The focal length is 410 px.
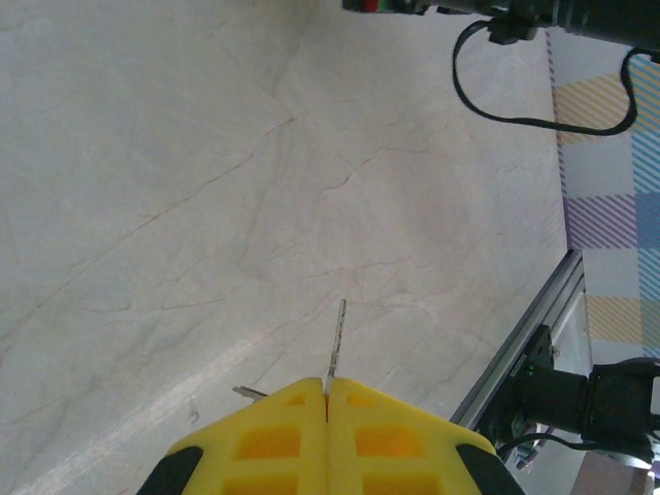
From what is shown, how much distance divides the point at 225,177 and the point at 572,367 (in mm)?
654

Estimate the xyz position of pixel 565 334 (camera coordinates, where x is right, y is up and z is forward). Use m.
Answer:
(0.365, -0.129, 0.606)

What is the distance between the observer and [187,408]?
0.185m

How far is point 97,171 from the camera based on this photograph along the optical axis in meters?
0.157

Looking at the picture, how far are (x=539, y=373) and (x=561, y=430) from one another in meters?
0.060

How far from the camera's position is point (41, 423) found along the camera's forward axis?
146 mm

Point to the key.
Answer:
(338, 333)

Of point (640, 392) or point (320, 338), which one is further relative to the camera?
point (640, 392)

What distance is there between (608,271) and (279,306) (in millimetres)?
653

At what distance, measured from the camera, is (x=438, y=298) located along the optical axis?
1.121ft

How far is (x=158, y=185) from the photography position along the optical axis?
17.4cm

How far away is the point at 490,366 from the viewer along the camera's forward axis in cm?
41.9

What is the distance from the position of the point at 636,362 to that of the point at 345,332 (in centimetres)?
32.8

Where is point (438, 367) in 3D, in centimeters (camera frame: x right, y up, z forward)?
(9.8, -10.1, 34.4)

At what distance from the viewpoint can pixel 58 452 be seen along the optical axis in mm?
149

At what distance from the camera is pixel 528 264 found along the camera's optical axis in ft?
1.615

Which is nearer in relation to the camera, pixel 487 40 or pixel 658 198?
pixel 487 40

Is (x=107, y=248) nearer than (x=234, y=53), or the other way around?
(x=107, y=248)
